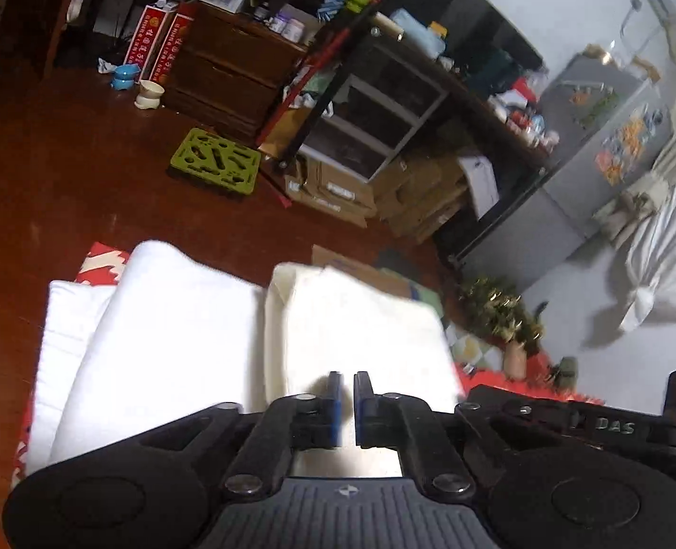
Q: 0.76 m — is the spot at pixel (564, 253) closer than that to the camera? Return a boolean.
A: false
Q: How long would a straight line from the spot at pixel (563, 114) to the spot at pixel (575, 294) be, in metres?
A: about 0.93 m
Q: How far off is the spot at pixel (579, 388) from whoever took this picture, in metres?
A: about 1.36 m
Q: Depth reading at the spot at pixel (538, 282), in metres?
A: about 1.81 m
